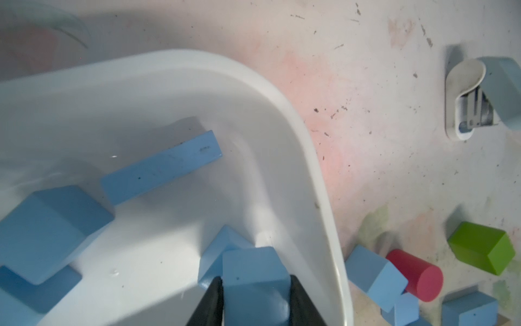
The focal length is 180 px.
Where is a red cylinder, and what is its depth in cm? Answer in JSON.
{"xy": [414, 275], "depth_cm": 15.0}
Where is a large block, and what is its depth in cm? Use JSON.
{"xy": [47, 226], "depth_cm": 8.4}
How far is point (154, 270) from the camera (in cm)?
12.0
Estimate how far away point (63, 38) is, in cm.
10.1
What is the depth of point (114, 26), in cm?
10.6
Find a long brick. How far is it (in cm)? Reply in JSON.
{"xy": [161, 166], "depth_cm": 9.5}
